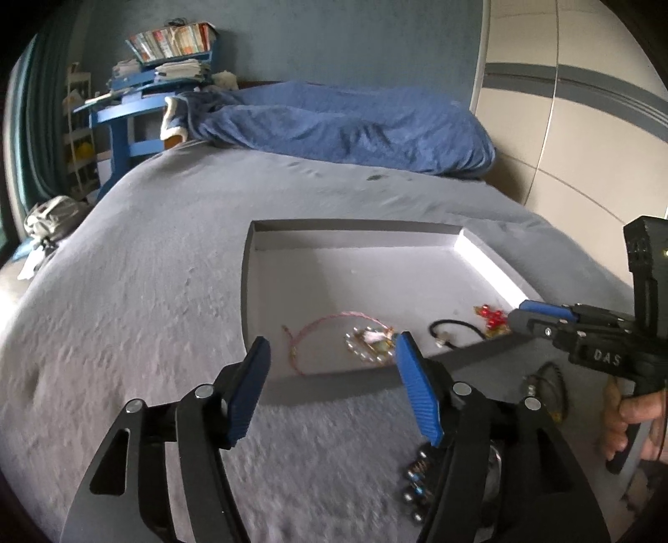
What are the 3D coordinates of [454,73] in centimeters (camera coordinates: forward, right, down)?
(136.0, 93.2, -156.0)

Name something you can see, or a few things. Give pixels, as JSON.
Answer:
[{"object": "blue desk", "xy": [122, 120]}]

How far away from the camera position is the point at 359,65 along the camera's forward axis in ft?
4.260

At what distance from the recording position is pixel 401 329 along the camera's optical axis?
0.212 m

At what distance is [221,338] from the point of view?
181 mm

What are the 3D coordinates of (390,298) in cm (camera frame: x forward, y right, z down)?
(24.5, 5.5, 2.2)

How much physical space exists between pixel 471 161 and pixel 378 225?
85.5 cm

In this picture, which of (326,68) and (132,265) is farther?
(326,68)

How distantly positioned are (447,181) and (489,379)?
0.822m

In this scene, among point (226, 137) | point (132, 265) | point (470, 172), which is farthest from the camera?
point (470, 172)

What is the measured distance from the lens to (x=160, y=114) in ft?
3.956

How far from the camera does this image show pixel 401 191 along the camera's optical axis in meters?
0.575

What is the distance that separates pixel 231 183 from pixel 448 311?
0.466 meters

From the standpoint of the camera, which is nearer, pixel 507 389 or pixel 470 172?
pixel 507 389

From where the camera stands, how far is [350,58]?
4.133 ft

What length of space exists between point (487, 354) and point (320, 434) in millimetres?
149

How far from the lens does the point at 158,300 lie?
0.197 m

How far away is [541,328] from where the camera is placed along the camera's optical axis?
5.55 inches
